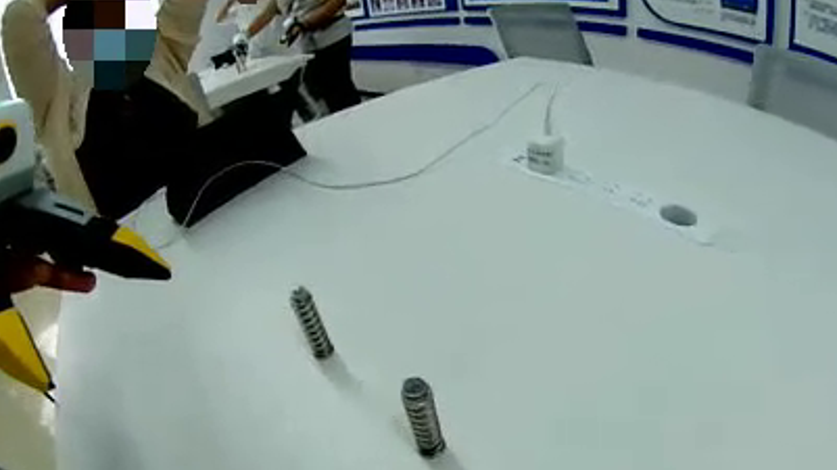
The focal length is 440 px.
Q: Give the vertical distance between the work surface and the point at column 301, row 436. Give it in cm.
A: 0 centimeters.
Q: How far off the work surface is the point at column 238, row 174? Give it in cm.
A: 2 centimeters.
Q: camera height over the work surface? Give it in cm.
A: 22 centimeters.
